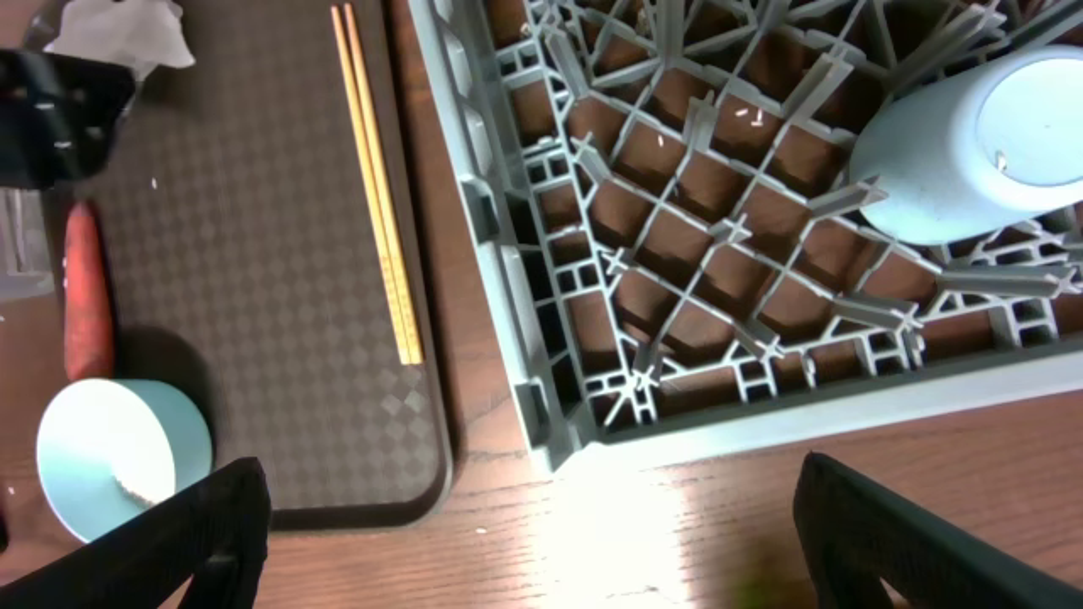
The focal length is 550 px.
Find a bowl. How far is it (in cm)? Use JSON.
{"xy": [122, 432], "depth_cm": 40.3}
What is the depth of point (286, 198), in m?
0.377
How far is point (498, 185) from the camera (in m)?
0.277
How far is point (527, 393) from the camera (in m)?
0.257
